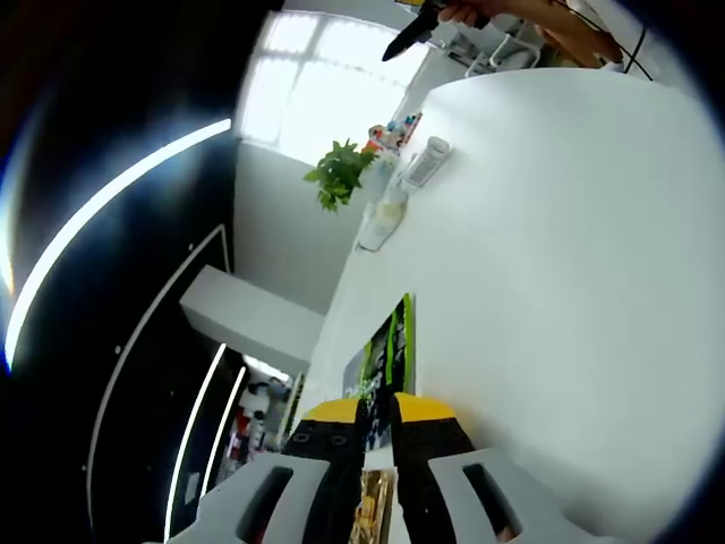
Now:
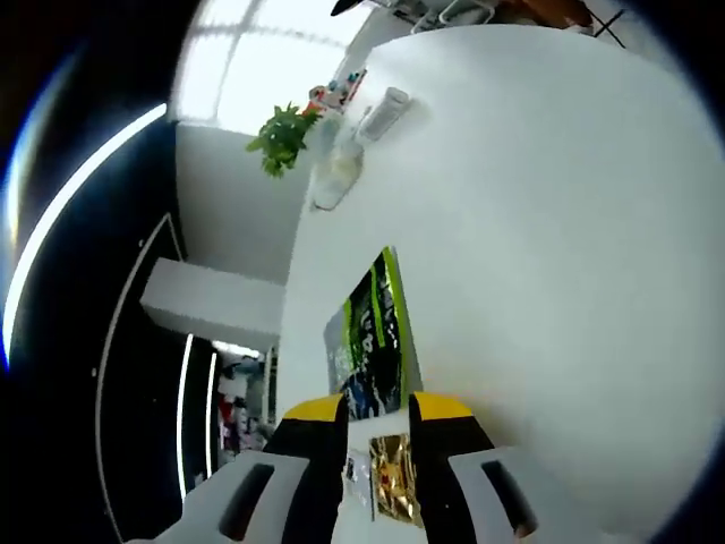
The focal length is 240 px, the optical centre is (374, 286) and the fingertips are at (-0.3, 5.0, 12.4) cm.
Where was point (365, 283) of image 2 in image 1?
[385, 327]
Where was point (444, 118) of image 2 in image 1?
[484, 168]
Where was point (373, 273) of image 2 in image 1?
[393, 317]
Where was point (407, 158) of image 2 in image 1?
[444, 208]
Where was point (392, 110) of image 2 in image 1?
[433, 159]
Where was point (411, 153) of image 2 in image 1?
[449, 204]
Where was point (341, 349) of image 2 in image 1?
[356, 386]
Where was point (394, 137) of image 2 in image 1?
[435, 186]
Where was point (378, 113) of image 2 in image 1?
[421, 162]
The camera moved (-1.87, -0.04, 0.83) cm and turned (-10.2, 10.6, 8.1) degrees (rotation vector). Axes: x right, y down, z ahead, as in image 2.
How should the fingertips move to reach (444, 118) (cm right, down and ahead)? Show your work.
Match in image 1: (484, 168)
Lens distortion: too large to triangulate
Depth by eye ≈ 14.9 cm
Right of the camera ≈ 5.5 cm
Down from the camera ≈ -13.1 cm
From the fingertips = (right, down, depth) − fingertips = (5.5, -13.1, 14.9) − (-0.3, 5.0, 12.4) = (5.8, -18.1, 2.5) cm
Between the fingers? no
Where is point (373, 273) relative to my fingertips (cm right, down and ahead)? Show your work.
Match in image 1: (393, 317)
Lens distortion: small
Without the rotation = (393, 317) rotated by (10.2, -10.6, -8.1) degrees = (350, 274)
Parallax in x = 350 − 373 = -23 px
Pixels from centre = 350 − 374 = -24 px
Depth = (focal length × move right − pixels from centre × move ahead) / parallax = (240 × (-1.87) − (-24) × 0.83) / (-23) = (-448.8 − (-19.92)) / (-23) = -428.88 / (-23) = 18.6 cm
Right of the camera = (x − centre x) × depth / focal length = (373 − 374) × 18.6 / 240 = -0.1 cm
Down from the camera = (y − centre y) × depth / focal length = (273 − 286) × 18.6 / 240 = -1.0 cm
From the fingertips = (right, down, depth) − fingertips = (-0.1, -1.0, 18.6) − (-0.3, 5.0, 12.4) = (0.2, -6.0, 6.2) cm
Between the fingers? no
